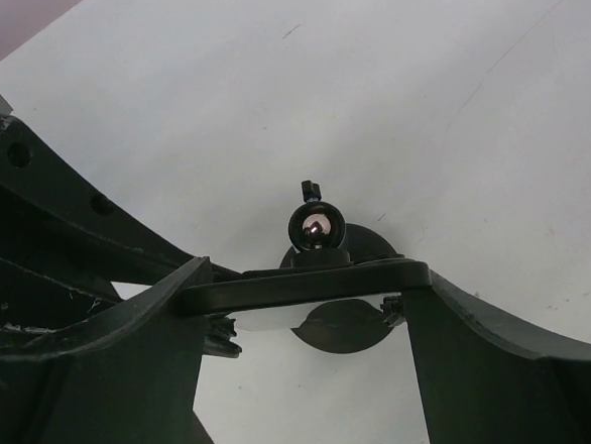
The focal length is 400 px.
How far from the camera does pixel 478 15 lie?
40.8 centimetres

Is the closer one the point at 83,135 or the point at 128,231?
the point at 128,231

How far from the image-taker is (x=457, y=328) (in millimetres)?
92

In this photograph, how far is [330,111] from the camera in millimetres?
403

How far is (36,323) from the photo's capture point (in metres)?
0.13

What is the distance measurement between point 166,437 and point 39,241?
8.8 cm

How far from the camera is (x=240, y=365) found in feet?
1.13

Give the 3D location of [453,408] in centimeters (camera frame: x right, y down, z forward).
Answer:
(3.9, 4.6, 9.5)

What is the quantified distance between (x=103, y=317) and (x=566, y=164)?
15.47 inches

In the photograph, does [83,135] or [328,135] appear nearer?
[328,135]

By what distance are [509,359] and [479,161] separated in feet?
1.09

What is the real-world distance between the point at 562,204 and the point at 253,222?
11.01 inches

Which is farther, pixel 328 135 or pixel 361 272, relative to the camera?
pixel 328 135

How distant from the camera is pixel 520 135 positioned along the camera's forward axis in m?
0.36

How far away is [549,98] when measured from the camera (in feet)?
1.21

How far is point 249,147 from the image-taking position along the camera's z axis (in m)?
0.41

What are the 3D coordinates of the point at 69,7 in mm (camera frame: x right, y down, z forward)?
(-290, -274, 512)
